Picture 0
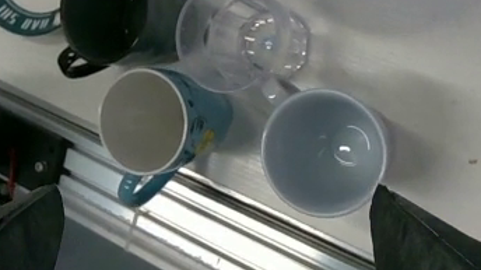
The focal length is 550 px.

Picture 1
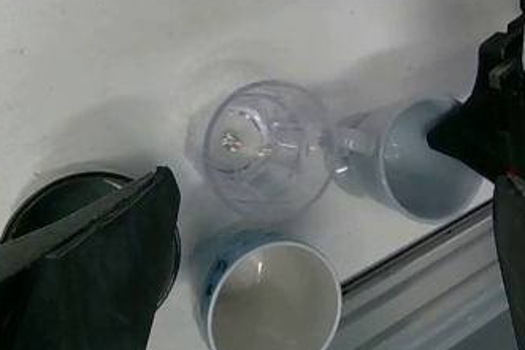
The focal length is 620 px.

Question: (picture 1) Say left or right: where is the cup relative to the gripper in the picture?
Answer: Right

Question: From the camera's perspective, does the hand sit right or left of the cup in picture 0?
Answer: Right

